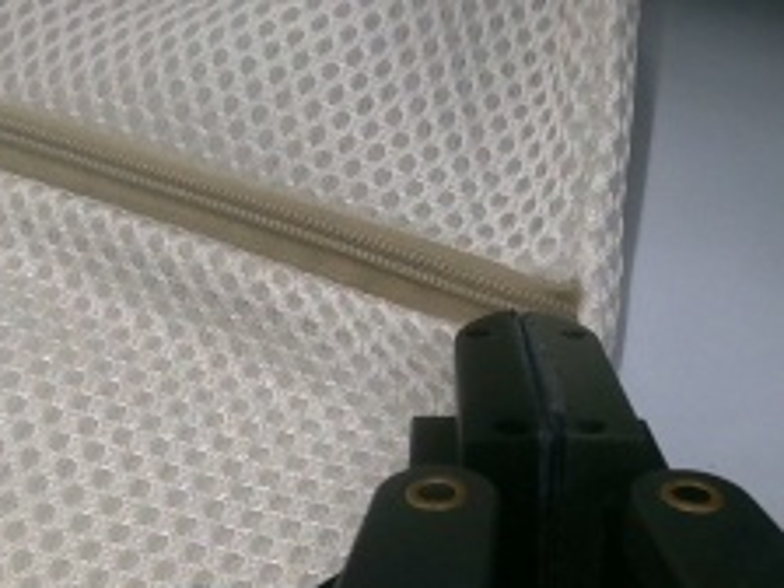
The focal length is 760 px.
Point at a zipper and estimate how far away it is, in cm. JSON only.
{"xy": [337, 250], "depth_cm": 12.9}
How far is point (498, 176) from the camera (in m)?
0.14
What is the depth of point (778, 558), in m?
0.07
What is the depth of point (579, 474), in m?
0.08
